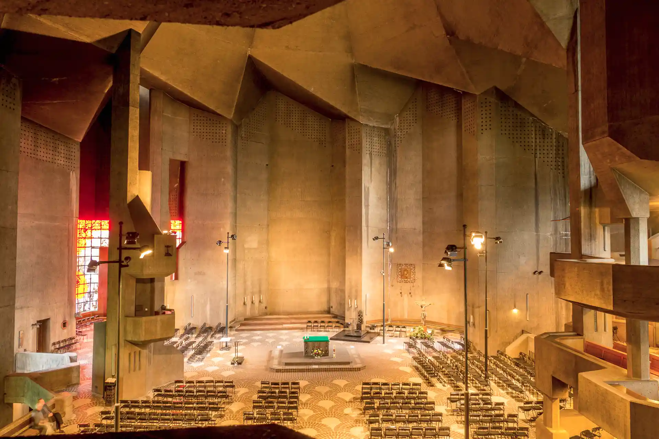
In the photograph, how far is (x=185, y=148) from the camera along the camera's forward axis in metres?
23.0

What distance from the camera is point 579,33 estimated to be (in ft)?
39.0

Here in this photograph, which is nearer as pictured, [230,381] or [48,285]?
[230,381]

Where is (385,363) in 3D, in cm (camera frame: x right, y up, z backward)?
(250, -636, -1811)

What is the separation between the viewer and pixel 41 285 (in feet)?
55.7

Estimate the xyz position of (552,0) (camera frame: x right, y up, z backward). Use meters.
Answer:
(6.71, 6.59, -12.32)

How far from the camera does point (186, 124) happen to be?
2298 cm

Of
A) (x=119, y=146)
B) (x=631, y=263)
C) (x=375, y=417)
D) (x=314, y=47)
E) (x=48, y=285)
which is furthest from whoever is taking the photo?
(x=314, y=47)

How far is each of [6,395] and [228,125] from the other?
16.2m

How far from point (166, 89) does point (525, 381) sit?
20.9 m

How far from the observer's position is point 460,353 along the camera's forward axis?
18.3 meters

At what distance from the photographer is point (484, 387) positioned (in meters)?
14.4

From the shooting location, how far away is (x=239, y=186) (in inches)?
987

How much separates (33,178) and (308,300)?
16021 millimetres

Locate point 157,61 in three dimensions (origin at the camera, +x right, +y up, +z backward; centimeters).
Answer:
(-788, 727, -1877)

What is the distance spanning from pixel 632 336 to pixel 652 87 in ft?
17.6

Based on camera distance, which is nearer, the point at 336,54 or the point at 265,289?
the point at 336,54

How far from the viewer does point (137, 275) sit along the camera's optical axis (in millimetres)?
13156

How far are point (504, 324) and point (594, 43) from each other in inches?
578

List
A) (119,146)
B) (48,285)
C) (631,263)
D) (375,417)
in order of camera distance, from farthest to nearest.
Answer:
(48,285) → (119,146) → (375,417) → (631,263)

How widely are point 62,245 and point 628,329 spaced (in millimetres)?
20659

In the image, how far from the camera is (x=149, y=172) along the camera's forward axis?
15047mm

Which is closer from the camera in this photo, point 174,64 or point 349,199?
point 174,64
